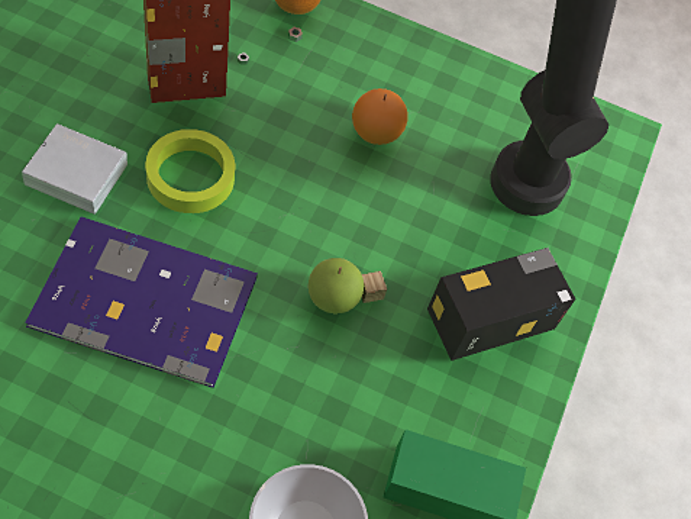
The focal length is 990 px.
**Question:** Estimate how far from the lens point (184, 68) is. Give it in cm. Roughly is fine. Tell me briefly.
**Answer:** Roughly 116 centimeters from the viewpoint.

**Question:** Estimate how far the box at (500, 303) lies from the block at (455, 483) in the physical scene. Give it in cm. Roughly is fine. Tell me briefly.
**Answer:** ~20 centimeters

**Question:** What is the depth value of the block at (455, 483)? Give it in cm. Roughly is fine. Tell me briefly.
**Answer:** Close to 95 centimeters.

